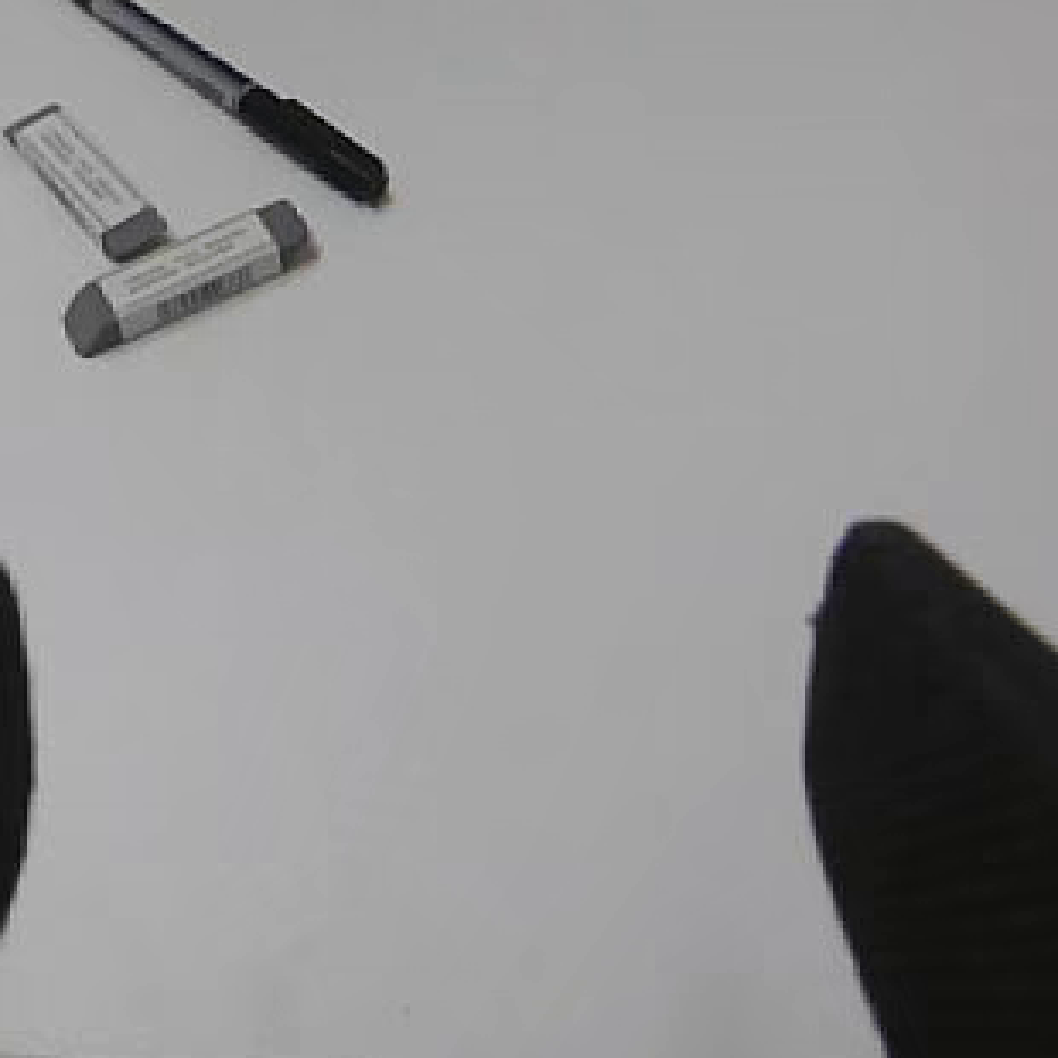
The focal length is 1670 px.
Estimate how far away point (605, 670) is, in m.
0.362
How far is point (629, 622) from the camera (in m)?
0.369
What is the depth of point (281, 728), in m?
0.356
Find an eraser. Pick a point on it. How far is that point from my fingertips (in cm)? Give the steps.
Where the fingertips would meet: pixel (427, 661), depth: about 12.1 cm
Eraser: pixel (199, 271), depth: about 41.8 cm
Forward = object depth - fingertip depth = 41.8 - 12.1 = 29.7 cm
Right of the fingertips: about -6.0 cm
Down from the fingertips: about -3.5 cm
Total distance = sqrt(forward^2 + right^2 + down^2) = sqrt(29.7^2 + (-6.0)^2 + (-3.5)^2) = 30.5 cm
